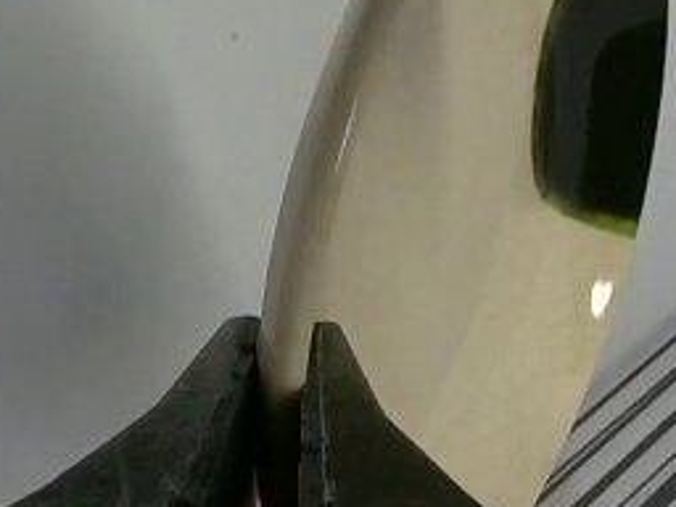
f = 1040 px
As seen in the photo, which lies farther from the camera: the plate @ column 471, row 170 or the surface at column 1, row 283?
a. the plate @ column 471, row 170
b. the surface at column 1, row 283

b

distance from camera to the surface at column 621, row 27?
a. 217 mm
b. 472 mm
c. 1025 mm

a

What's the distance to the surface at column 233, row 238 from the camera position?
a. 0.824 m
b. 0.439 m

b

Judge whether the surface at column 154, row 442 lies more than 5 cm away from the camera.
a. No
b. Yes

b

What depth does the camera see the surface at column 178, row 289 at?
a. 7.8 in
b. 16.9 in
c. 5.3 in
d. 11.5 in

b

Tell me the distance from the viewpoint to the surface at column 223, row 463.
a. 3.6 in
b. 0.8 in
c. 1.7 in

a

